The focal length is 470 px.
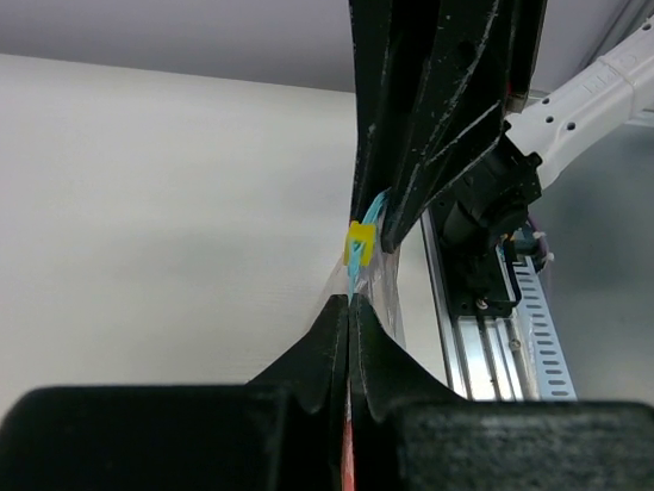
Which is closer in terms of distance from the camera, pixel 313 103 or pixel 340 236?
pixel 340 236

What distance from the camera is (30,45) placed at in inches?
25.62

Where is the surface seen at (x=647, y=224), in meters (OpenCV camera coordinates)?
(0.436, -0.028, 0.610)

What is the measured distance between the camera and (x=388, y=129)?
18.4 centimetres

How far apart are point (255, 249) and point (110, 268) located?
0.470 ft

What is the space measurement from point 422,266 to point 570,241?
0.683 ft

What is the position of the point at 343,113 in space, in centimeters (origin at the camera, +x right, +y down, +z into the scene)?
(2.3, -18.4, 65.1)

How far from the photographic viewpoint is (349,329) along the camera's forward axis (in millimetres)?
112

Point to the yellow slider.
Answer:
(361, 241)

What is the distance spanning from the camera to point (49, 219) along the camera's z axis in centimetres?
48.6

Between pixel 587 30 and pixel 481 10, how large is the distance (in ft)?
2.249

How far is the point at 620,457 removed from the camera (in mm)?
30

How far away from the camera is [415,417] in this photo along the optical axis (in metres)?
0.033

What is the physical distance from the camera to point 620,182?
0.652 meters

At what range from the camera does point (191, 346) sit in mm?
431

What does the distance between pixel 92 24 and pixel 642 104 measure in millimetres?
663

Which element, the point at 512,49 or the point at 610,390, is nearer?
the point at 512,49

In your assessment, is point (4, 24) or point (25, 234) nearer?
point (25, 234)
